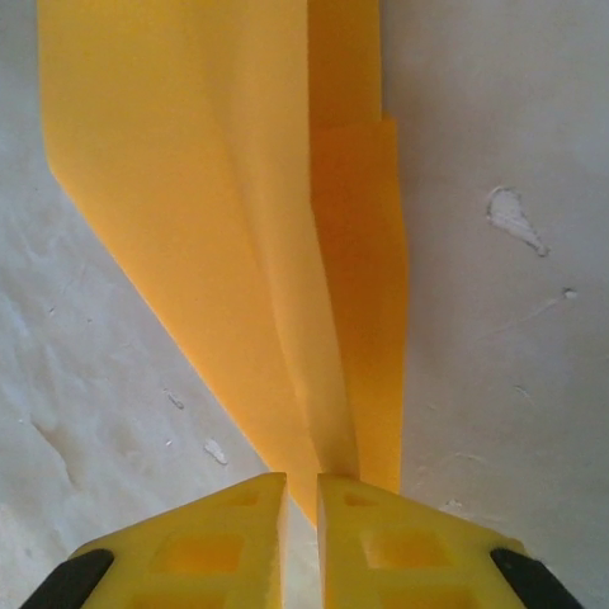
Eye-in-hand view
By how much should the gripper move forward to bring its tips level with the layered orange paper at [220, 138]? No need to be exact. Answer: Something like 0.04 m.
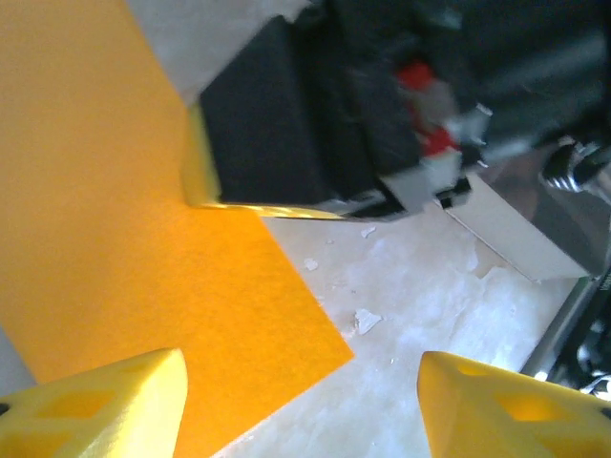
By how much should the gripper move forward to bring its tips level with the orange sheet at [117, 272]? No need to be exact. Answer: Something like 0.06 m.
